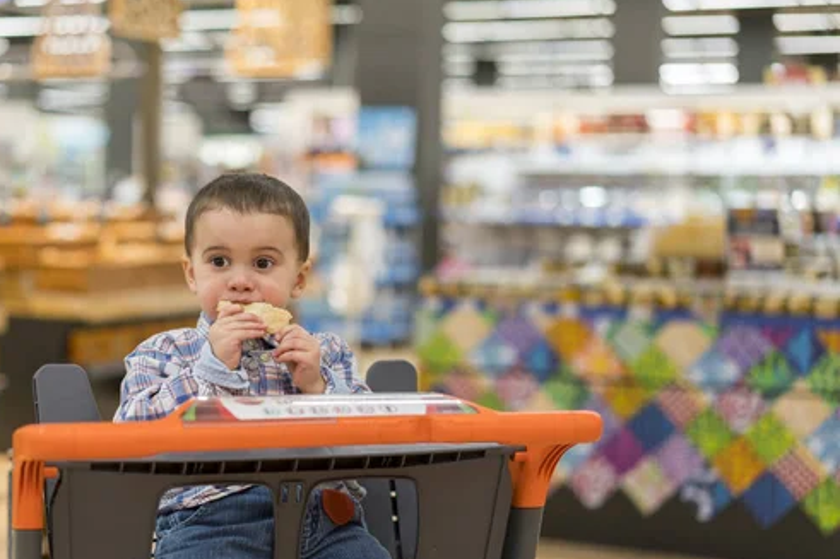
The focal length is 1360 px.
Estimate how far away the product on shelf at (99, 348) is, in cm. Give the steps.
Edge pixels: (67, 345), (140, 341)
Actual size ≈ 36.8 cm
Size in pixels = √((140 − 67)² + (345 − 341)²) = 73 px
Distance = focal length × actual size / size in pixels = 1360 × 36.8 / 73 = 685.6 cm
